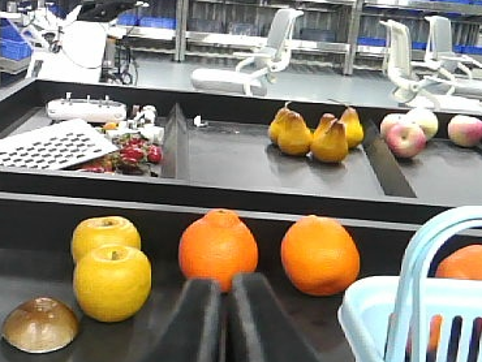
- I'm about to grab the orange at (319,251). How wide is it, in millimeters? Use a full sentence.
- In reality, the orange at (319,251) is 89 mm wide.
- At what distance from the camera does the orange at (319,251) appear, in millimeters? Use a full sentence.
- Looking through the camera, the orange at (319,251) is about 736 mm away.
